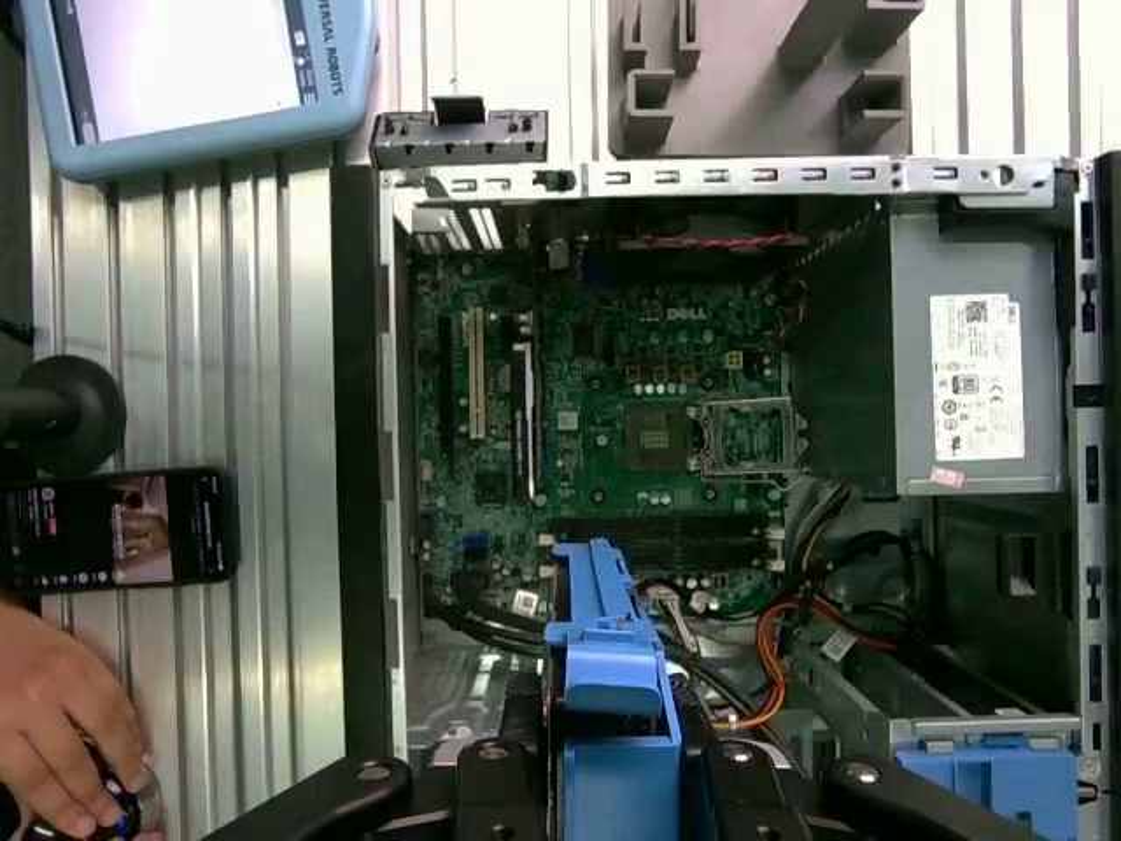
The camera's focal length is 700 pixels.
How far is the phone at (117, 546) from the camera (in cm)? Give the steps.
Physical span ≈ 7.6 cm
Edge pixels: (113, 474), (120, 586)
Apparent span = √((120 − 113)² + (586 − 474)²) = 112 px
Distance from the camera = focal length × physical span ÷ apparent span = 700 × 7.6 ÷ 112 = 47.5 cm
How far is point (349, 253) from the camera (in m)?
0.31
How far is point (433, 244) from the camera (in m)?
0.42
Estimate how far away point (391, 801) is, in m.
0.10
